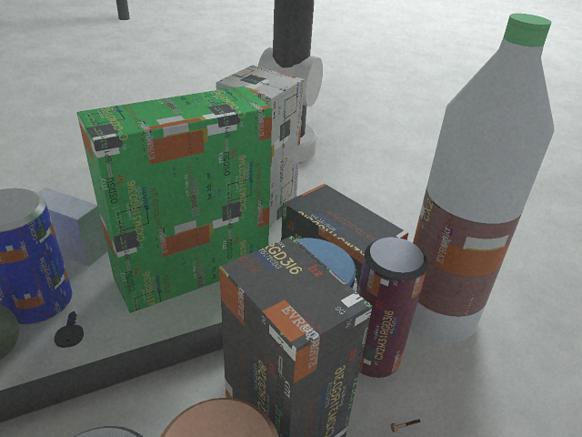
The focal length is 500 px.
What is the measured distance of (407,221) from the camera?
67.4 cm

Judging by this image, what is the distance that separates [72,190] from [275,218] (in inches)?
11.16

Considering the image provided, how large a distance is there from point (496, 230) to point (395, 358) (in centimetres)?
14.7

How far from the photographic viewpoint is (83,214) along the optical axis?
1.784ft

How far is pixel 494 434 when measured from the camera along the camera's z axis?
42.4cm

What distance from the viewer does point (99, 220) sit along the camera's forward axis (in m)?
0.568

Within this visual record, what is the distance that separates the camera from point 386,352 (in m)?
0.442

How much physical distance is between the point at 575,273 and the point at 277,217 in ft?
1.260

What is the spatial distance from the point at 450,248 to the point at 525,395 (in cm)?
16.1

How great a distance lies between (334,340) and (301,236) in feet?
0.902

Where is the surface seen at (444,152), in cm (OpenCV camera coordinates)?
(12.9, -5.6, 41.1)

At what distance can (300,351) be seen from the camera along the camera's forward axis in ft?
0.927

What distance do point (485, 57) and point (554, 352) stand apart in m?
0.998

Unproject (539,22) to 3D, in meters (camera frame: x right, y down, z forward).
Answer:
(0.180, -0.142, 0.349)

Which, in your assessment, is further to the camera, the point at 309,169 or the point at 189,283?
the point at 309,169

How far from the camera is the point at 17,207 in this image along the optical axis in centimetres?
45.6

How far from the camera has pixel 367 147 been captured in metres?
0.842

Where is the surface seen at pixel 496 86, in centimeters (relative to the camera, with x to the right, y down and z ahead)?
(15.6, -10.0, 36.7)

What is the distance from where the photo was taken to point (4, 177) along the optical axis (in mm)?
715
